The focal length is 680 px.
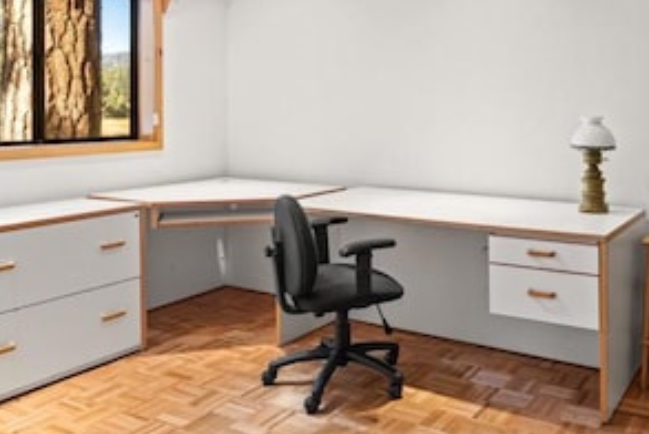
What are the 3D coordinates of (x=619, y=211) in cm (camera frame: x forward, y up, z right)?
(312, 2, 143)

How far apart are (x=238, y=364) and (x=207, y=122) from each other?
6.24 feet

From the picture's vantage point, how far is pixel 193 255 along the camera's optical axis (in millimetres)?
4866

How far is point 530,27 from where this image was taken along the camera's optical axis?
3.49 metres

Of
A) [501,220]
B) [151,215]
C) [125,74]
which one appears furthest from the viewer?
[125,74]

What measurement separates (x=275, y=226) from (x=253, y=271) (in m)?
1.92

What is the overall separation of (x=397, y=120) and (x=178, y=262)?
177cm

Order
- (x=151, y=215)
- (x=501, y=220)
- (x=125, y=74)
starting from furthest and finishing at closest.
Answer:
(x=125, y=74) → (x=151, y=215) → (x=501, y=220)

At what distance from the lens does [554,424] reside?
2737mm

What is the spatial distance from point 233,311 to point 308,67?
1.64 metres

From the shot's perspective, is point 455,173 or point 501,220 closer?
point 501,220

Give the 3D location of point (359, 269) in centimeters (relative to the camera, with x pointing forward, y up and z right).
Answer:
(302, -22, 17)

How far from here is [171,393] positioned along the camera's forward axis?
10.9 feet

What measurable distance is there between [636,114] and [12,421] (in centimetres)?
312

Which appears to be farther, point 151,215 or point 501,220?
point 151,215

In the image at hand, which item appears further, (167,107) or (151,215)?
(167,107)

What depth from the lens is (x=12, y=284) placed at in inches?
127

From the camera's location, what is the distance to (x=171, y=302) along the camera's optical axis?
4.74 m

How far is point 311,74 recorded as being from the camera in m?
4.49

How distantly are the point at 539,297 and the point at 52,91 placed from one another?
2962mm

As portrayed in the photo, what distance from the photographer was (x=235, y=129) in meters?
4.96

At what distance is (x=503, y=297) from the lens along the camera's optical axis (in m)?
2.94

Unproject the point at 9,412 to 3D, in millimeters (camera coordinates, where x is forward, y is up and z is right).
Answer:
(3190, -806, -1282)
